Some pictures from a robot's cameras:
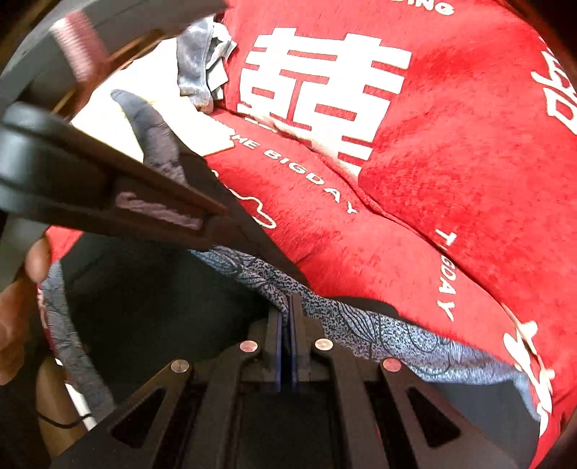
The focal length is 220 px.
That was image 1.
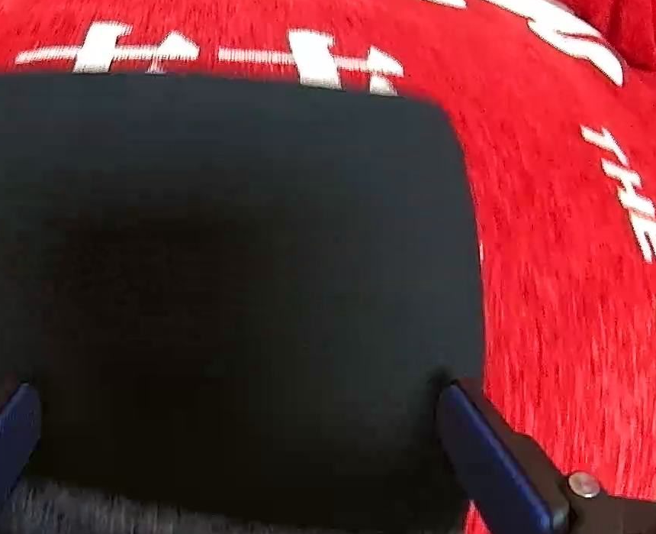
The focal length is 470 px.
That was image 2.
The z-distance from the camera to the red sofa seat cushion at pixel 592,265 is 211 mm.
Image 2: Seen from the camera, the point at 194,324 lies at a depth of 120 mm.
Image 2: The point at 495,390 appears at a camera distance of 165 mm.
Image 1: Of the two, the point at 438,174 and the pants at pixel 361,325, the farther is the point at 438,174.
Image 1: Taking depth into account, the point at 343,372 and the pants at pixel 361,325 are 81 mm apart.
